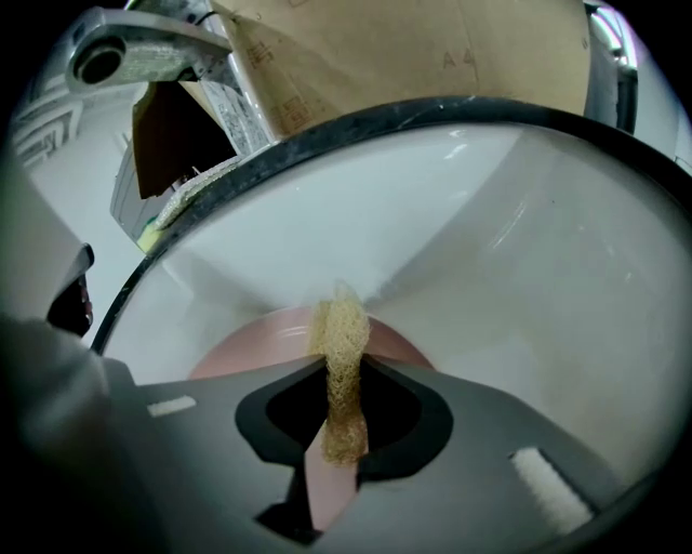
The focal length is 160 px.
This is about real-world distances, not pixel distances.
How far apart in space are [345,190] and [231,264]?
0.131 meters

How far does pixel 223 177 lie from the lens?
0.082m

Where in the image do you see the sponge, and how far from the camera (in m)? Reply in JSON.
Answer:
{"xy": [337, 347], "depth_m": 0.095}

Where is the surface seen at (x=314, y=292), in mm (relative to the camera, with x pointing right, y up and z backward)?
(-33, -17, -155)

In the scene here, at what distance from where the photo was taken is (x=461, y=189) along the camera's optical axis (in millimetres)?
82

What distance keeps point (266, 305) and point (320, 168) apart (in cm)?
15.6

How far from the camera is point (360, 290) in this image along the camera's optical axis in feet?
0.480

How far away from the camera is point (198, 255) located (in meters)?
0.140

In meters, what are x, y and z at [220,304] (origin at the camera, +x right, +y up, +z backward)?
(-0.172, -0.040, -0.185)

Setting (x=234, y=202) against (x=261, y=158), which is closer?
(x=261, y=158)

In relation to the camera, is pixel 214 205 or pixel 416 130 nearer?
pixel 416 130

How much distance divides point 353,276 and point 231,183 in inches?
4.44

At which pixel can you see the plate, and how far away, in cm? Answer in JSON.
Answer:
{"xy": [260, 340], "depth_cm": 16.4}

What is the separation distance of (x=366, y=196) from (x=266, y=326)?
0.167m

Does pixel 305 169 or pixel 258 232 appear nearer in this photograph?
pixel 305 169

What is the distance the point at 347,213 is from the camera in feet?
0.337

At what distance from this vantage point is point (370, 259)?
0.125m

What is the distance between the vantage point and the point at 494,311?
97 mm

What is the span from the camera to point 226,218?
11.1cm
